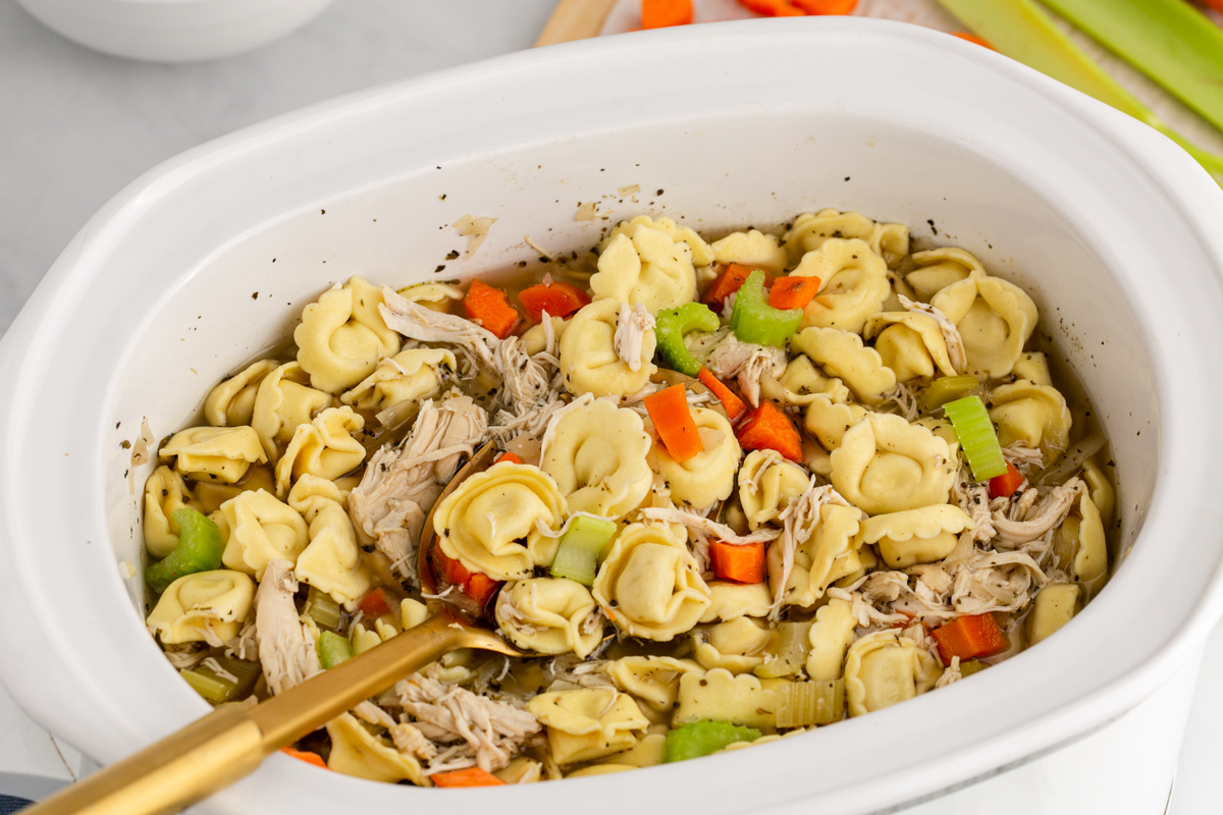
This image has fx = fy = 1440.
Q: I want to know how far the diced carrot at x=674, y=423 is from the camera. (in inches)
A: 13.1
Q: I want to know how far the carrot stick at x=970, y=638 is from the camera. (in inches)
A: 12.6
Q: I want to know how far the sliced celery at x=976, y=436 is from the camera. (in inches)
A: 13.5
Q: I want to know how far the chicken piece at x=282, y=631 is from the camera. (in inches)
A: 12.3
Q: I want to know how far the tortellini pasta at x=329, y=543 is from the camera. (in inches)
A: 12.9
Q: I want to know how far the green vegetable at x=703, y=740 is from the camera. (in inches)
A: 11.9
